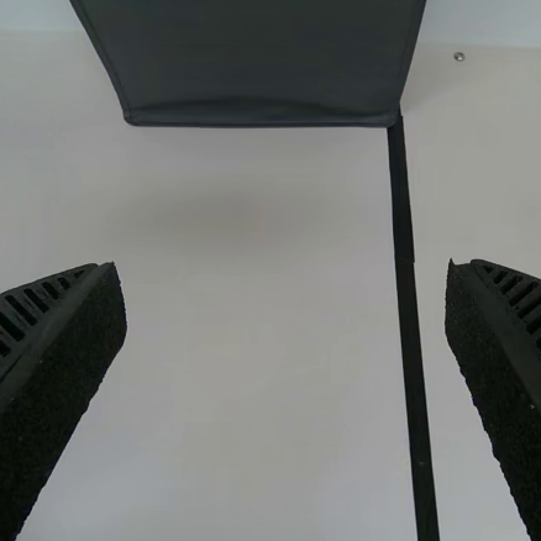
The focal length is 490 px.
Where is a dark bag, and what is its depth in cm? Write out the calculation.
Pixel: (251, 37)
Edge pixels: (90, 37), (415, 37)
Size in the image = 415 − 90 = 325 px
Actual size ≈ 28.9 cm
Distance = focal length × actual size ÷ size in the image = 490 × 28.9 ÷ 325 = 43.6 cm
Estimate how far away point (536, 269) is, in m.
0.47
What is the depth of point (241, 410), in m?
0.41
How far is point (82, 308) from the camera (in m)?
0.10
